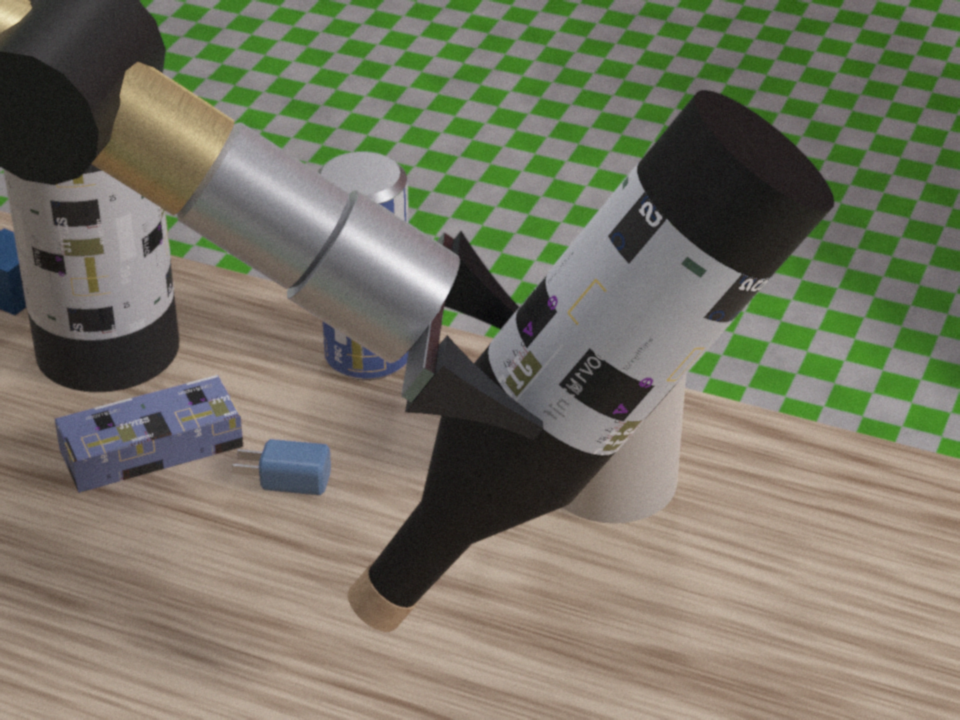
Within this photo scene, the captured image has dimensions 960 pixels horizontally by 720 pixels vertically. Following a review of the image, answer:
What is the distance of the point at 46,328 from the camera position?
4.021ft

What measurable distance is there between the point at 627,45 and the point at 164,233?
6.772 feet

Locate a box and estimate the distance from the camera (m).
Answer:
(149, 433), 1.177 m

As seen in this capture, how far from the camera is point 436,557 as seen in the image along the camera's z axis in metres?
0.979

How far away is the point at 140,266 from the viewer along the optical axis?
3.951 feet

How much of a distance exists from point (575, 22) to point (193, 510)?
7.227 feet

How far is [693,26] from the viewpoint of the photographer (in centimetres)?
324.7

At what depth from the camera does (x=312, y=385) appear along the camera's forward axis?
1.250 metres

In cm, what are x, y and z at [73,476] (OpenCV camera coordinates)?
(-22.9, 6.6, 117.5)

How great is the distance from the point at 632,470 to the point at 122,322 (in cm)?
31.5

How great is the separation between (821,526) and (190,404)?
36.4cm

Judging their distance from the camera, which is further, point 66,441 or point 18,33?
point 66,441

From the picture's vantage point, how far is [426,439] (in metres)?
1.211

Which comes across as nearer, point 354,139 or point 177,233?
point 177,233

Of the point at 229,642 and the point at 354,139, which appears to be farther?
the point at 354,139

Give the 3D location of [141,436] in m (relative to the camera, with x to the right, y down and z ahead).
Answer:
(-0.191, 0.043, 1.175)

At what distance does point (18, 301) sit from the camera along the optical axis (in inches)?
51.24

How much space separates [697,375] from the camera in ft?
8.433
